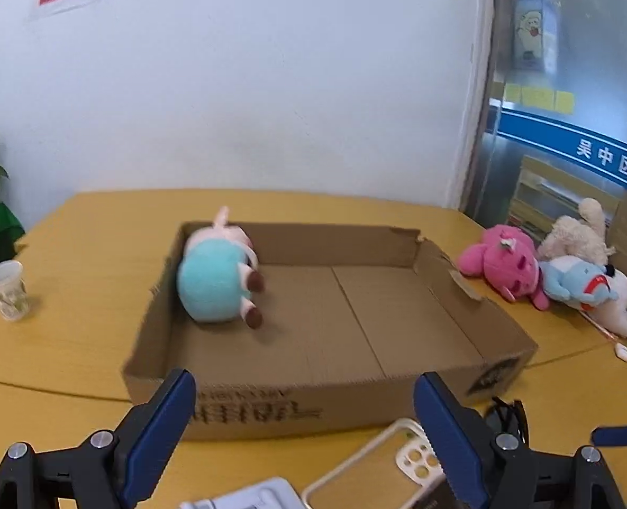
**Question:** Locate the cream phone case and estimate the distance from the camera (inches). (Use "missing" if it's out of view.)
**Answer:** <371, 488>, 9.1 inches

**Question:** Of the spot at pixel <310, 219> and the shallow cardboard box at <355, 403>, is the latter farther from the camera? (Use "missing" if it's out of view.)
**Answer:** Nope

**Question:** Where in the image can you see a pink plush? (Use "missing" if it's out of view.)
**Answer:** <508, 266>

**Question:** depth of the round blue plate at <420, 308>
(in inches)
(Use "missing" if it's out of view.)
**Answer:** missing

